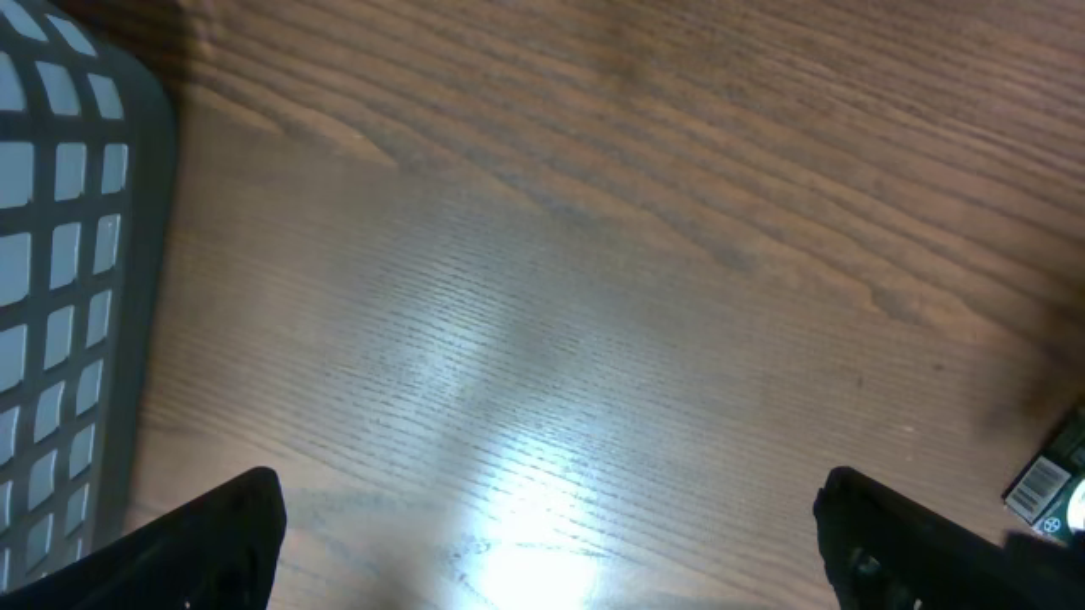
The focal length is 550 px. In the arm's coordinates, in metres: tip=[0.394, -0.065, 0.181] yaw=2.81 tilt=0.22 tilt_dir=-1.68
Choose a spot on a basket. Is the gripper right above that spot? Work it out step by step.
Basket: at (50, 255)
Spot straight below the gripper: (564, 282)
Gap right in the image ~ -0.194 m
Gap up in the image ~ 0.023 m
Image right, in the arm's axes = (cos(yaw), sin(yaw)) = (cos(2.81), sin(2.81)) = (-0.946, 0.326)
Image up, in the arm's axes = (-sin(yaw), cos(yaw)) = (-0.326, -0.946)
Move = gap right * image right + gap up * image up = -0.194 * (-0.946, 0.326) + 0.023 * (-0.326, -0.946) = (0.176, -0.085) m
Goal = tip + move = (0.394, -0.065) + (0.176, -0.085) = (0.570, -0.150) m
Length of the move = sqrt(0.176**2 + (-0.085)**2) = 0.195 m
Lined up (within 0.02 m)? 0.195 >= 0.02, so no
